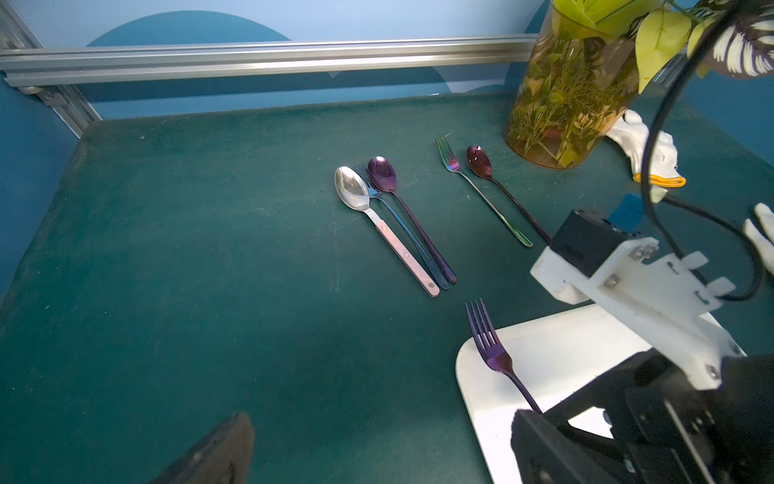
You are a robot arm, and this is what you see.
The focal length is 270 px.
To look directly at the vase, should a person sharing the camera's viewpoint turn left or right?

Right

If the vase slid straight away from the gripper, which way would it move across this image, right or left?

Right

